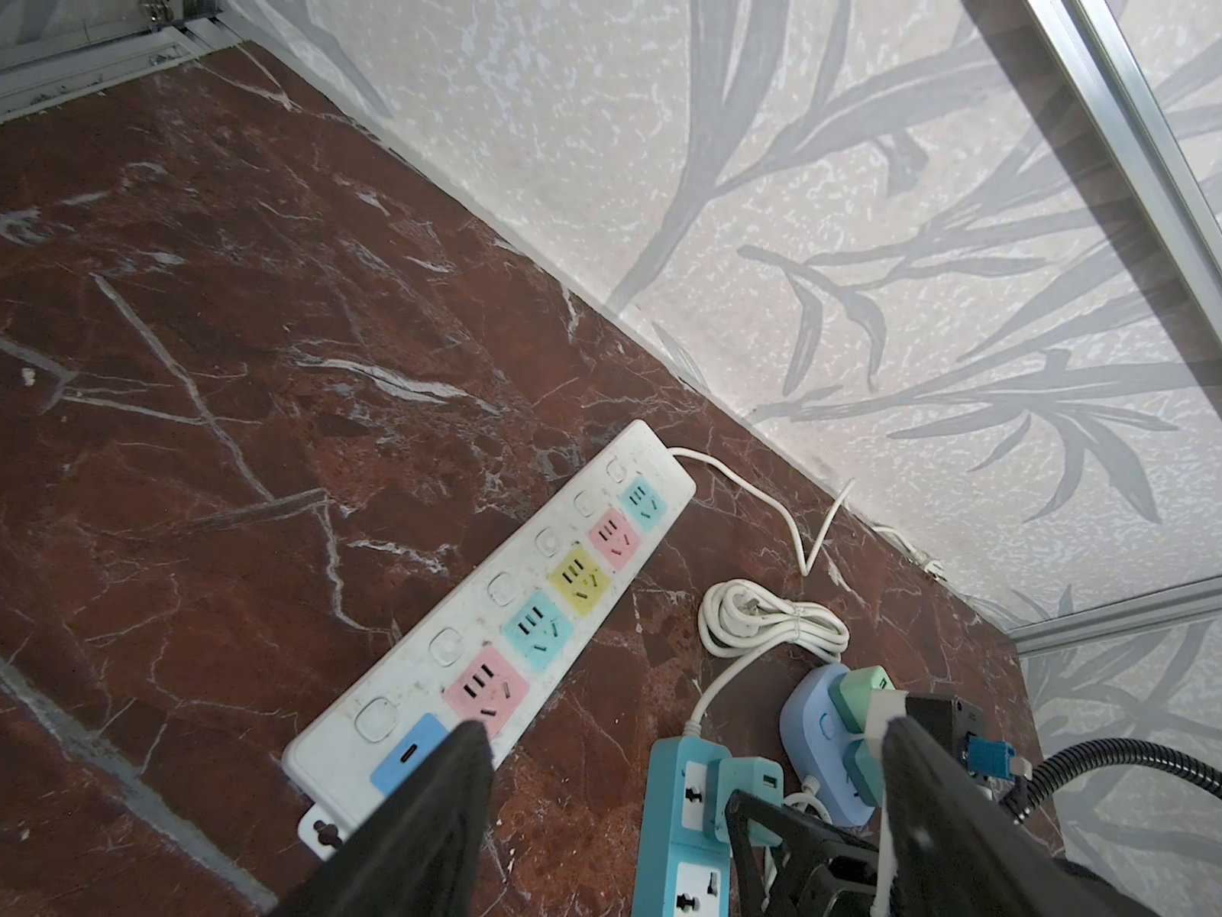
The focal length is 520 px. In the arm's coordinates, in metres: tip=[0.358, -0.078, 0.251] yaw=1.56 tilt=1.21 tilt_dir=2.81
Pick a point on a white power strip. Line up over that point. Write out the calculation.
White power strip: pixel (478, 663)
Spot straight below the gripper: (357, 823)
Offset right in the image ≈ 0.030 m
Offset up in the image ≈ 0.066 m
Image right, in the arm's axes = (cos(yaw), sin(yaw)) = (cos(1.56), sin(1.56)) = (0.011, 1.000)
Image up, in the arm's axes = (-sin(yaw), cos(yaw)) = (-1.000, 0.011)
Move = offset right * image right + offset up * image up = 0.030 * (0.011, 1.000) + 0.066 * (-1.000, 0.011) = (-0.066, 0.031) m
Target = tip + move = (0.358, -0.078) + (-0.066, 0.031) = (0.292, -0.047) m
Length of the move = sqrt((-0.066)^2 + 0.031^2) = 0.073 m
Already lined up (within 0.02 m)? 0.073 >= 0.02, so no
